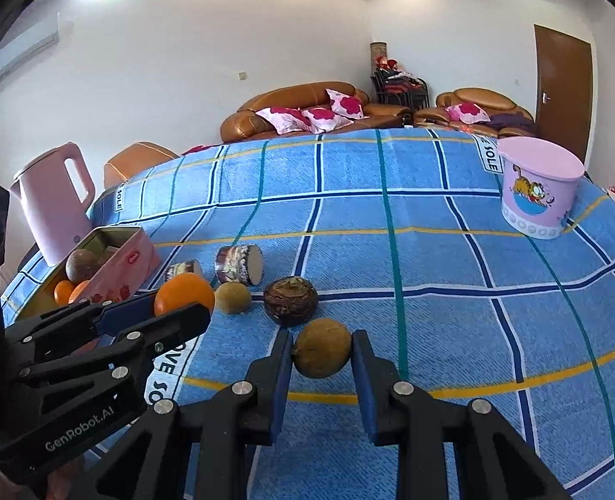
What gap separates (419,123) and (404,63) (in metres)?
1.510

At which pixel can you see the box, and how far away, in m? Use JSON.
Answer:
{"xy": [118, 261], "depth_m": 0.214}

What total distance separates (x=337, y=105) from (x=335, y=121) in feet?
1.566

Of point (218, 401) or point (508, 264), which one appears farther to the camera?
point (508, 264)

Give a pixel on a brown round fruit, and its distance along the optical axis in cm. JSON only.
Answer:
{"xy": [320, 347], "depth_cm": 10.6}

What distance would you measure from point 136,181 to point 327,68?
3.443 metres

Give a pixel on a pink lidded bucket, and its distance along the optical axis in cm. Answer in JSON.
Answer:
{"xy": [536, 188], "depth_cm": 17.2}

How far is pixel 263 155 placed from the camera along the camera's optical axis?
34.5 centimetres

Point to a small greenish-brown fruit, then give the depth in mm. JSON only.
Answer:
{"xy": [233, 298], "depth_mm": 182}

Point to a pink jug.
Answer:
[53, 197]

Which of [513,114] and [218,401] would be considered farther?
[513,114]

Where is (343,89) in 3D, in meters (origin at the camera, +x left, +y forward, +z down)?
(-0.422, 2.866, -2.042)

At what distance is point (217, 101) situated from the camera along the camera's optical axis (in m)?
2.189

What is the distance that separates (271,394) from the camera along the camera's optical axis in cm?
7.4

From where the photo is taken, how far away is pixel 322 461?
0.098 meters

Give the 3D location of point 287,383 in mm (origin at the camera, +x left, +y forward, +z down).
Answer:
(8, 93, 52)

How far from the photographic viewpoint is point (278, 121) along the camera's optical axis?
6.831 feet

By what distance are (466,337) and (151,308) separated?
20.1 cm

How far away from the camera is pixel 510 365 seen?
113 mm

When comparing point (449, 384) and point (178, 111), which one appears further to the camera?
point (178, 111)

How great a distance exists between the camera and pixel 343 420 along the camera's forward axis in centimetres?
11.4

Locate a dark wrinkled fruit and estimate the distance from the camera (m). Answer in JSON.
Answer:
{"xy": [290, 301], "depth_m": 0.166}

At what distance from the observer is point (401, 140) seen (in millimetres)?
305
